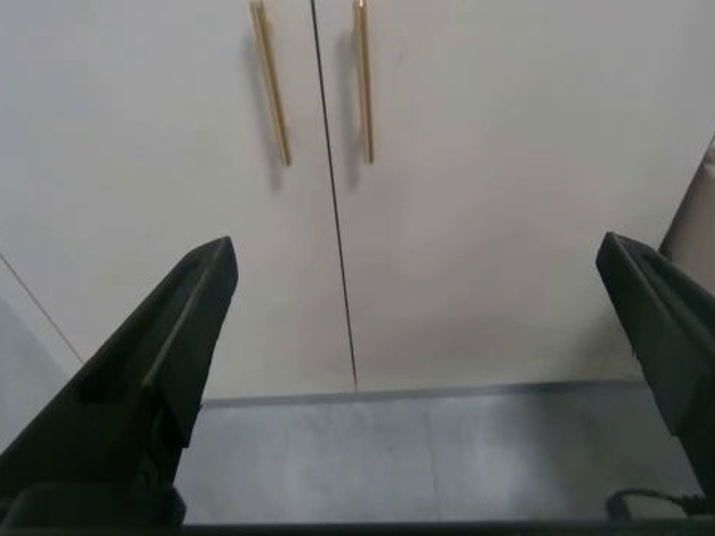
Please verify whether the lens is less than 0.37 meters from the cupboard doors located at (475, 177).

No.

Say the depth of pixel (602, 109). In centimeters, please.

The depth is 45.2 centimeters.

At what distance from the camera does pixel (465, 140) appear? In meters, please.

0.472 meters from the camera.

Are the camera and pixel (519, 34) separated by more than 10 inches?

Yes.

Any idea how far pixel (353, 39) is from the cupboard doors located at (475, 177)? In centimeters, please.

Close to 18.6 centimeters.

